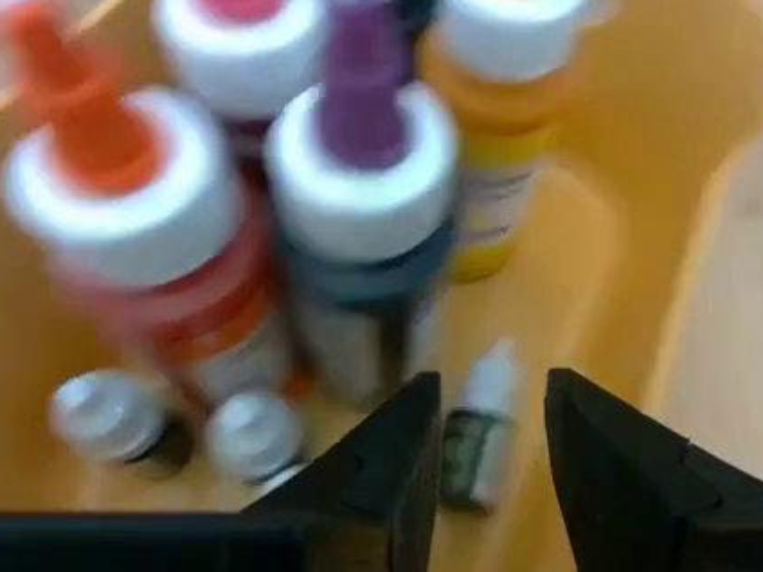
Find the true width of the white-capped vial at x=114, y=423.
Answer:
Approximately 1.8 cm.
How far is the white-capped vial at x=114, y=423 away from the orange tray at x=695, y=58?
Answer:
Approximately 17.0 cm.
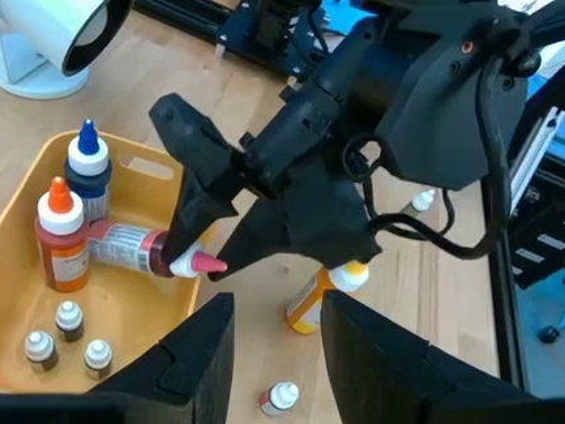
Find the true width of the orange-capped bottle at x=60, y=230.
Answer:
Approximately 3.0 cm.
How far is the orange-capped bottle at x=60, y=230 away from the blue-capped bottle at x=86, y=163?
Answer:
Approximately 4.8 cm.
